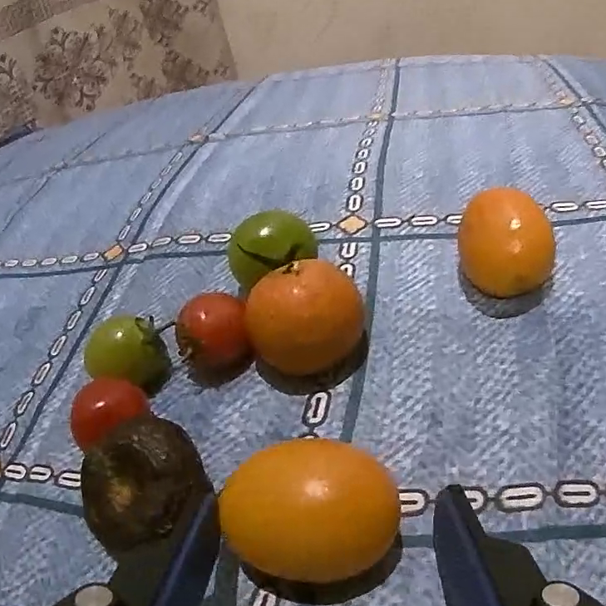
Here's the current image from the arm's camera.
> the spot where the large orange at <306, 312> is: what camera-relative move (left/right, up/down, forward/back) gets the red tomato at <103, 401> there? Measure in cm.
Right 6.3 centimeters, then up 2.7 centimeters, then forward 0.3 centimeters
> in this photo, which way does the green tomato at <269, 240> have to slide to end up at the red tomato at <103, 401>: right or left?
Left
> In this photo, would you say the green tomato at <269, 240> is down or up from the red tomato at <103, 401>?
Up
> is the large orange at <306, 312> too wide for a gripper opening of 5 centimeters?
No
